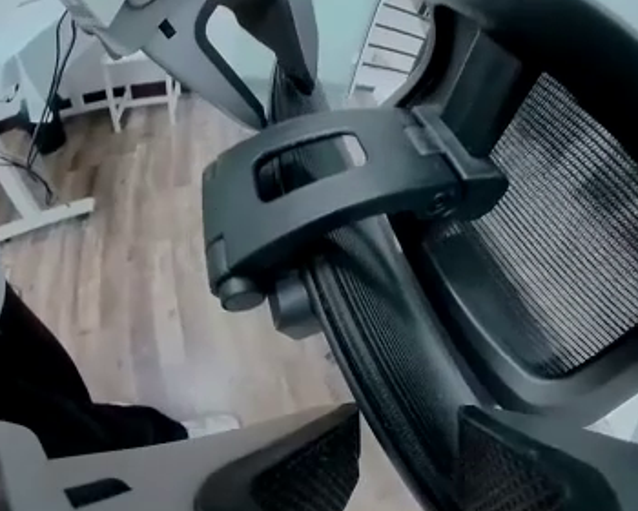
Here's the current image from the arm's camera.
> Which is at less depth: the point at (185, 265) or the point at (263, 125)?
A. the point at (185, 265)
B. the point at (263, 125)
B
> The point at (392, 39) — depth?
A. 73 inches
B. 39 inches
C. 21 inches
A
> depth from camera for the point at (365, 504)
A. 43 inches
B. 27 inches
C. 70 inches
B
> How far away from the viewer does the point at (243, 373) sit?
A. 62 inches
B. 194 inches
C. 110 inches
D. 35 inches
D
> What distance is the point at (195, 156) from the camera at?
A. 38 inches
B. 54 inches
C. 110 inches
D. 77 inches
B
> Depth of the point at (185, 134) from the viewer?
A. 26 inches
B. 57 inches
B
